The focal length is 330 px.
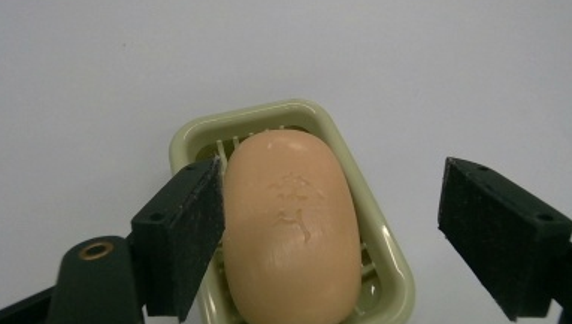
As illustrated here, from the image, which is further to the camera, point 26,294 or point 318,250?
point 26,294

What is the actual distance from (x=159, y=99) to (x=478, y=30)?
275mm

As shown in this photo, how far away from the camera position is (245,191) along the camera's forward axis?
0.123 m

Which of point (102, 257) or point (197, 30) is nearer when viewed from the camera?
point (102, 257)

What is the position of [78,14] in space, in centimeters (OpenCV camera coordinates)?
(-15.7, -11.2, 24.8)

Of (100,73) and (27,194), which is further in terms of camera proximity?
(100,73)

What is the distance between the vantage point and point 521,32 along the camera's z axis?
11.28 inches

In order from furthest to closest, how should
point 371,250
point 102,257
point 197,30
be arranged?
point 197,30
point 371,250
point 102,257

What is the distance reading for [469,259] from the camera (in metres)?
0.084

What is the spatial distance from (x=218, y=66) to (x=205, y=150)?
86 millimetres

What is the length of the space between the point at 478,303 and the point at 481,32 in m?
0.237

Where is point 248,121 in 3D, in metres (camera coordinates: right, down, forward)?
(-0.020, -0.021, 0.173)

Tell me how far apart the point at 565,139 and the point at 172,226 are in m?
0.274

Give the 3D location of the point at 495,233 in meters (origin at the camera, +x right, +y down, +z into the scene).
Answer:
(0.050, 0.017, 0.075)

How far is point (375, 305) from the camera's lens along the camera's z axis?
0.435ft

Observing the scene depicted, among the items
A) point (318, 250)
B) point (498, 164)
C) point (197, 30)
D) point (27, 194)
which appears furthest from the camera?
point (197, 30)

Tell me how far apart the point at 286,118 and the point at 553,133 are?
0.198m

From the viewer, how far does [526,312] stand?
69 millimetres

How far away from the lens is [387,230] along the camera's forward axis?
0.467 ft

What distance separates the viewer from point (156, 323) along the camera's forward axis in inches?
5.37

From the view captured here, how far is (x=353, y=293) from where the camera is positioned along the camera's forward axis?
12.3 centimetres

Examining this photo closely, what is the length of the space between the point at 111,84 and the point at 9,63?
2.67 inches

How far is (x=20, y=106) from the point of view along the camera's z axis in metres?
0.201
